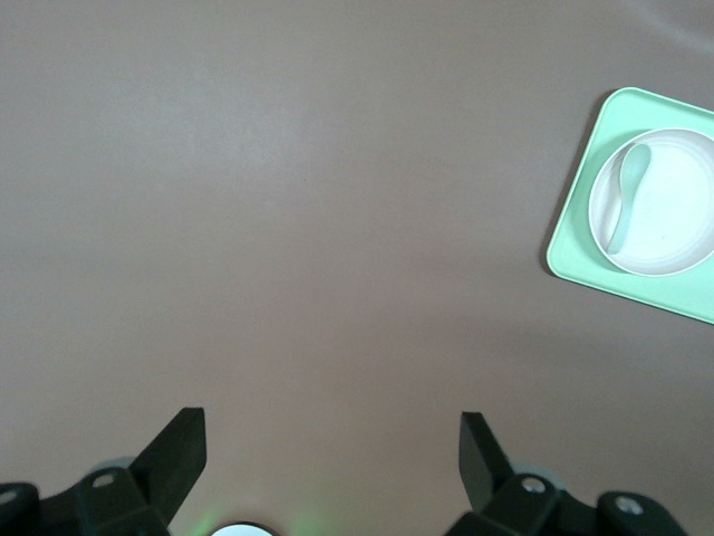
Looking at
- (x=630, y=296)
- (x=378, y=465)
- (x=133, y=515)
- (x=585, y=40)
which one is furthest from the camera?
(x=378, y=465)

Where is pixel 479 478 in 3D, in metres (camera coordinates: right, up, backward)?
(0.034, -0.059, -0.124)

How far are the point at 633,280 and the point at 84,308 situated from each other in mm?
813

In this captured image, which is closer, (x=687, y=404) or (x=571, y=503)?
(x=571, y=503)

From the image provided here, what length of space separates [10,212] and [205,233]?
0.948ft

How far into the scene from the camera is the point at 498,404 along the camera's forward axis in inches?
26.03

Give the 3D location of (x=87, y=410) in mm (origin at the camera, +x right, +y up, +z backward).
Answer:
(-433, -218, -679)

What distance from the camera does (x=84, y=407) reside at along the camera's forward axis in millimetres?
678

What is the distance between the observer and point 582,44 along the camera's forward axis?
0.570 m

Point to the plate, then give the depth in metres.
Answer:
(674,213), 0.591 metres

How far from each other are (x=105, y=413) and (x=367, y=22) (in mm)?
701

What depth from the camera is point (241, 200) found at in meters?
0.616

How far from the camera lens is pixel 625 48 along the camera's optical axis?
56.9 centimetres

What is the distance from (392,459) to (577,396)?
0.301m

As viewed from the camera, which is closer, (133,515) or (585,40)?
(133,515)

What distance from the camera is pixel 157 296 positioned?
2.112ft

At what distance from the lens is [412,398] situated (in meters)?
0.663

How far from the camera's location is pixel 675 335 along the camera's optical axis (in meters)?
0.636
